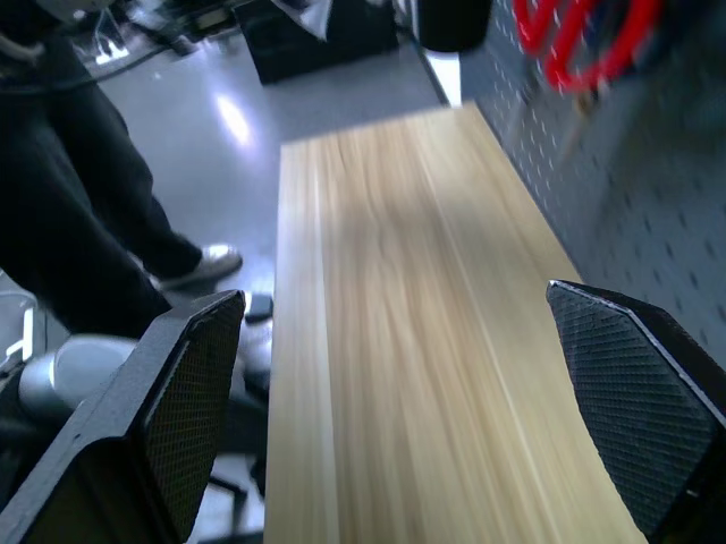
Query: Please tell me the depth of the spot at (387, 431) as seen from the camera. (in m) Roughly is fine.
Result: approximately 0.34 meters
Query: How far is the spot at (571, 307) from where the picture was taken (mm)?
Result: approximately 96 millimeters
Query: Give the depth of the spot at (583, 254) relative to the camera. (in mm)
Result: approximately 389 millimeters
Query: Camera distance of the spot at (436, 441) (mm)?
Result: approximately 328 millimeters
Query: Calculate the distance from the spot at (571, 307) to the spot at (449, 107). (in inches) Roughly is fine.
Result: approximately 24 inches
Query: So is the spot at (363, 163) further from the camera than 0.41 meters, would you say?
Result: yes
